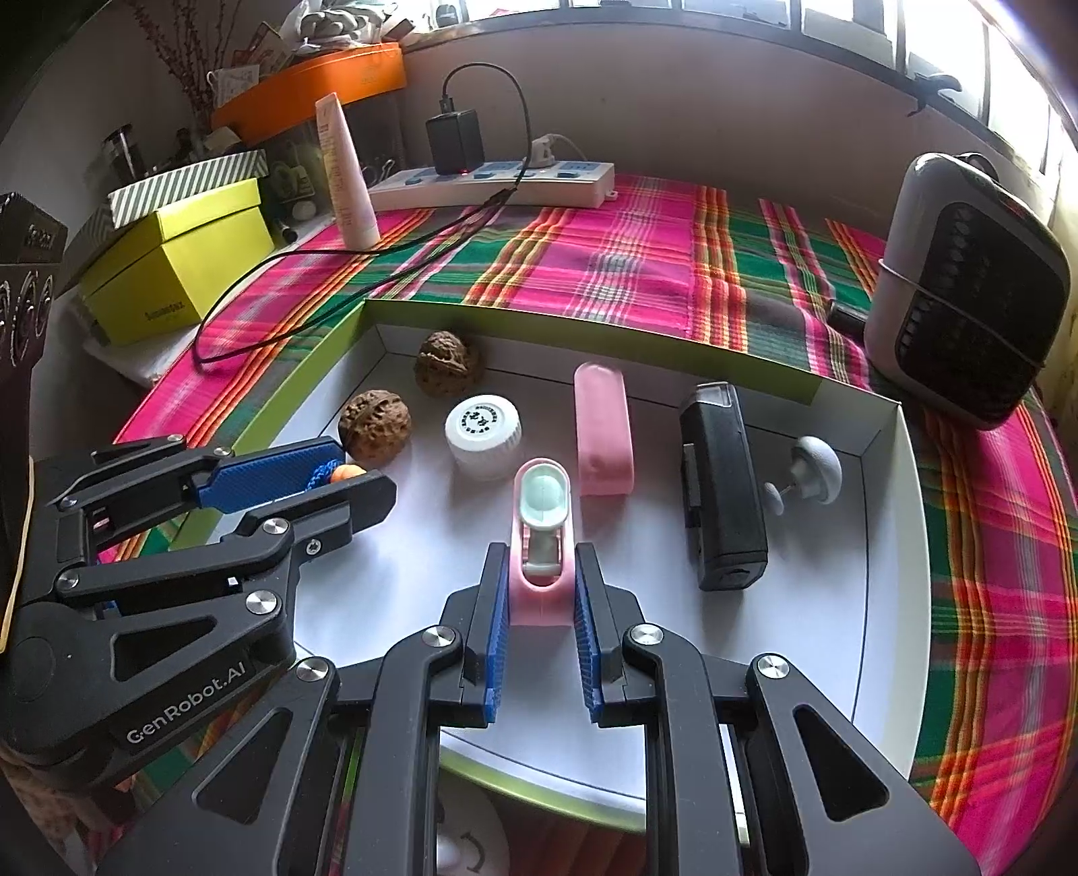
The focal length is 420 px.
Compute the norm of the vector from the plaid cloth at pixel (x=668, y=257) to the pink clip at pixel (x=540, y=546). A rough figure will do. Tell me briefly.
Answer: I'd say 9 inches.
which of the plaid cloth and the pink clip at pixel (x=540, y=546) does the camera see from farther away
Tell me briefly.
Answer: the plaid cloth
